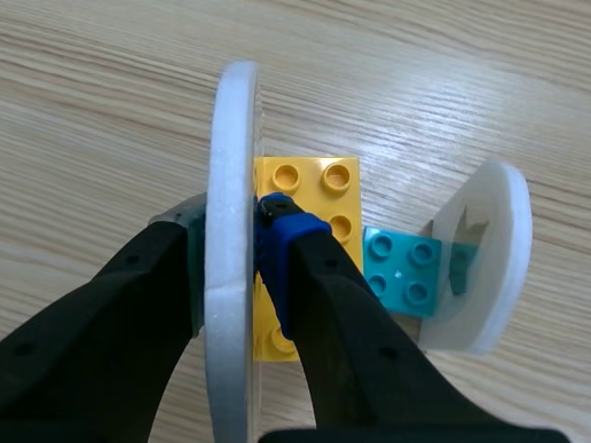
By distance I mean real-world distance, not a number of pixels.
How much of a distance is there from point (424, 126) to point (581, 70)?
0.326 ft

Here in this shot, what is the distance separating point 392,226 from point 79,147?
0.518 feet

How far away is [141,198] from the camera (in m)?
0.21

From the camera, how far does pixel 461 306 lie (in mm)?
157

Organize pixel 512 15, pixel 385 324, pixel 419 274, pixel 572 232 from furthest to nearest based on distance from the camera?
pixel 512 15 > pixel 572 232 > pixel 419 274 > pixel 385 324

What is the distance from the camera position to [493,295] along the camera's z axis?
0.438 feet

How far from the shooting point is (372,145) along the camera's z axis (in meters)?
0.23

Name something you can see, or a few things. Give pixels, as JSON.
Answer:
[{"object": "teal-based disc", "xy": [497, 236]}]

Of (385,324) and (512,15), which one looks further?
(512,15)

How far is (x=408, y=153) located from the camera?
227 millimetres

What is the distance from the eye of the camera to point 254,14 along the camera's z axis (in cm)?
24.0

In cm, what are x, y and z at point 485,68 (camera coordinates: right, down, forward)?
(10.4, -8.4, 24.1)

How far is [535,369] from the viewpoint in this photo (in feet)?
0.68

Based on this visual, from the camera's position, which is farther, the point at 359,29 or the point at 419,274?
the point at 359,29

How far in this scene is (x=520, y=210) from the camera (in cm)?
13.1

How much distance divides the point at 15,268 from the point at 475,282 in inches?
7.66

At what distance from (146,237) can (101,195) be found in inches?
5.03

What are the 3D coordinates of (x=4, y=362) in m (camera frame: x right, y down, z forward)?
(-0.040, 0.019, 0.062)
